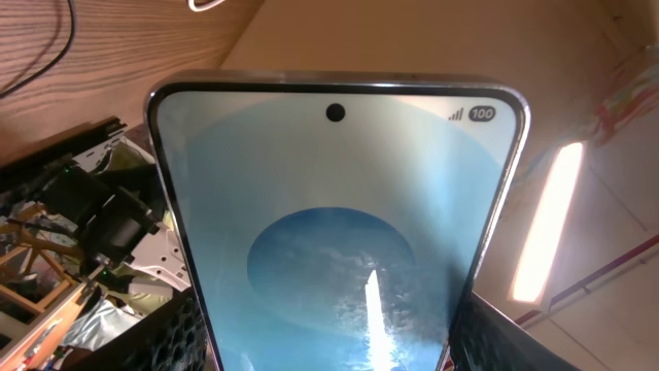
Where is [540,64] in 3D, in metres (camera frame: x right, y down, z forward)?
(0.497, -0.290, 0.783)

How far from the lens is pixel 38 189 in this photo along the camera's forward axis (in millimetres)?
403

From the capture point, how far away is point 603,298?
7.486 ft

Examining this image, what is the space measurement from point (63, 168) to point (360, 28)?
65.3 cm

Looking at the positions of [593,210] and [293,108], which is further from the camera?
[593,210]

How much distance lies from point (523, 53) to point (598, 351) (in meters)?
2.39

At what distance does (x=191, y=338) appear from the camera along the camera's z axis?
0.08 metres

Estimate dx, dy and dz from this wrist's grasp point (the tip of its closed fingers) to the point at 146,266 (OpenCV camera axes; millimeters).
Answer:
(-233, 68, 329)

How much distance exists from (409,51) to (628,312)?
252.5 centimetres

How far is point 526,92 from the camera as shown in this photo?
2.670 ft

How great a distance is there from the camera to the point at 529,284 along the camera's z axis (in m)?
1.89

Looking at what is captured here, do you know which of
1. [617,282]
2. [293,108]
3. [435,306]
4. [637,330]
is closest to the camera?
[293,108]

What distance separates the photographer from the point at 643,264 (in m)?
2.23

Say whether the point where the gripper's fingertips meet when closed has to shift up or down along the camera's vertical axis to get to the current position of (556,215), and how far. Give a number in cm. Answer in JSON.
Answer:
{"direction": "down", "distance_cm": 13.9}

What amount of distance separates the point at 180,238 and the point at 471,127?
2.56 inches

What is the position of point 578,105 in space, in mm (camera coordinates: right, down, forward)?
(613, -201, 816)

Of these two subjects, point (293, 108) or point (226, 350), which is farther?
point (226, 350)

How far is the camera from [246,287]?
0.266 ft

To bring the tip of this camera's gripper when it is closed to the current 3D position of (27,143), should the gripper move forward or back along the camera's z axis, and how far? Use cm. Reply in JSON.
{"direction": "forward", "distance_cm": 28.7}

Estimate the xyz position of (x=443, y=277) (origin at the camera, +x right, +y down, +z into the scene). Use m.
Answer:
(0.027, 0.021, 0.079)

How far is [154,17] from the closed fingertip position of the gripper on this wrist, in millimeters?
466

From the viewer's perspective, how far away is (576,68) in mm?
779

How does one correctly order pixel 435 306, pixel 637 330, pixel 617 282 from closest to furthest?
pixel 435 306, pixel 637 330, pixel 617 282

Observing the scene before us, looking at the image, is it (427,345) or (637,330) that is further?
(637,330)

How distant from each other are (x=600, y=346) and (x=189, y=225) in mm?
2987

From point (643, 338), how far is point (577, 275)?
516 millimetres

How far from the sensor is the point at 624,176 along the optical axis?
2.20 meters
